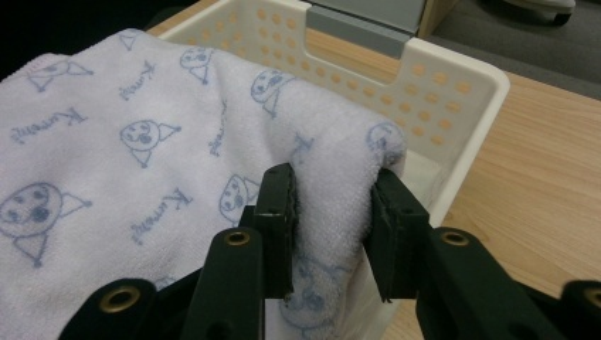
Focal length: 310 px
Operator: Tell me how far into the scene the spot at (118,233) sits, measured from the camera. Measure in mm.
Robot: 99 millimetres
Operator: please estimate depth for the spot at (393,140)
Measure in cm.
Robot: 9 centimetres
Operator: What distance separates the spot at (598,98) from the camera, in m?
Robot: 1.06 metres
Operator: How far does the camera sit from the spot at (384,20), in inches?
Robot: 50 inches
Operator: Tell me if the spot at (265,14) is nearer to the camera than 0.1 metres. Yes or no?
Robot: No
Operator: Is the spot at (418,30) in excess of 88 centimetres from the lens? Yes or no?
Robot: Yes
